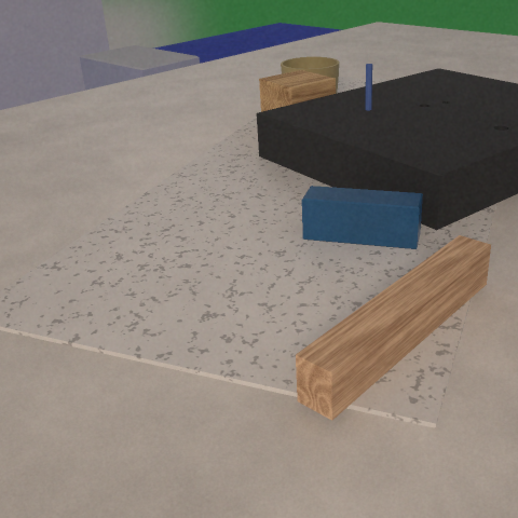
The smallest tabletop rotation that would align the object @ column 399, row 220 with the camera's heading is 70 degrees.
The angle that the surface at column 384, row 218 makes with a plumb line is 0 degrees.
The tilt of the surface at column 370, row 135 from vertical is 90 degrees.
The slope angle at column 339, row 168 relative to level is 90 degrees.
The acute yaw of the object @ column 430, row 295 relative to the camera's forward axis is 46 degrees.
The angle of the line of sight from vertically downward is 62 degrees.
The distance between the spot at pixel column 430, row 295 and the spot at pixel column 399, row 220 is 9.0 cm.
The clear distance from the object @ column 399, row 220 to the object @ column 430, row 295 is 3.4 cm.
